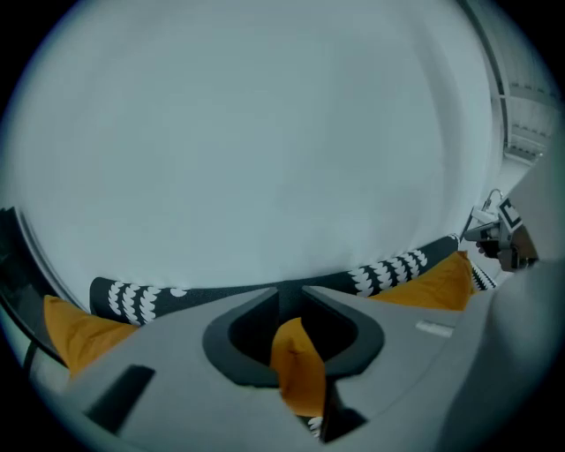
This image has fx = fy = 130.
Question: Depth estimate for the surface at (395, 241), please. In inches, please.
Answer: 11.6 inches.

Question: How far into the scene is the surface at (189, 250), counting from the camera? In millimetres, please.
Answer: 192 millimetres.

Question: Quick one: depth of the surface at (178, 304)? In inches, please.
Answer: 7.4 inches.

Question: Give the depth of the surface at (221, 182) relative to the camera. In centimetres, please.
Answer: 16.2 centimetres.

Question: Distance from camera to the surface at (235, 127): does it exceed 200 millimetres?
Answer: No.

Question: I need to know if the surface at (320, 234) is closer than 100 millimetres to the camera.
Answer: No.

